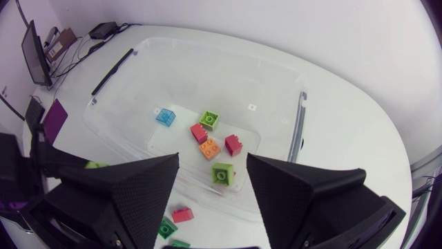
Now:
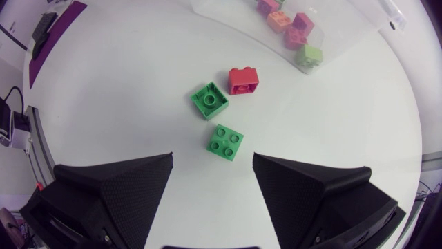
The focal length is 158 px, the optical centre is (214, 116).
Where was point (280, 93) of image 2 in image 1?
[213, 215]
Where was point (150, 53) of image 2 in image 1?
hidden
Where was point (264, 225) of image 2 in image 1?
out of view
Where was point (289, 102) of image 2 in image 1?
[221, 220]
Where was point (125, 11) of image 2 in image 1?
[98, 139]
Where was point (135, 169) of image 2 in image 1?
on the gripper
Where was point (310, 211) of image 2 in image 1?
on the gripper
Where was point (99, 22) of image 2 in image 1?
[81, 145]
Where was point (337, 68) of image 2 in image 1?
hidden
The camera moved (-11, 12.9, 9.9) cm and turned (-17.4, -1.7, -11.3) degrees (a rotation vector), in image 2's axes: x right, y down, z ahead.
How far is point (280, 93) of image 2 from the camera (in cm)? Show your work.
In image 1: (213, 215)
Lens distortion: too large to triangulate
Estimated depth ≈ 19.9 cm
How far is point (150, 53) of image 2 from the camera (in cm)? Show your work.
In image 1: hidden, so can't triangulate
Estimated depth ≈ 21.7 cm
